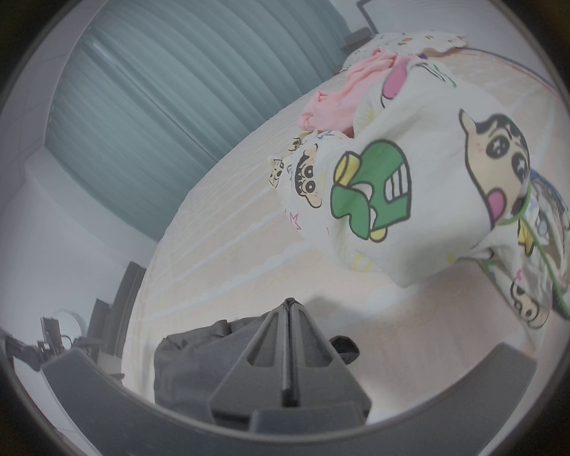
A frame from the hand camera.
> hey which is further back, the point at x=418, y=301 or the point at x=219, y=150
the point at x=219, y=150
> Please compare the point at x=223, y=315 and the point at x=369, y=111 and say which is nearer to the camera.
the point at x=369, y=111
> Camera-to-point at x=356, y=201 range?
about 70 millimetres
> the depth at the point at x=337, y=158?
about 74 millimetres
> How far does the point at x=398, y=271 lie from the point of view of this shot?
about 59 millimetres
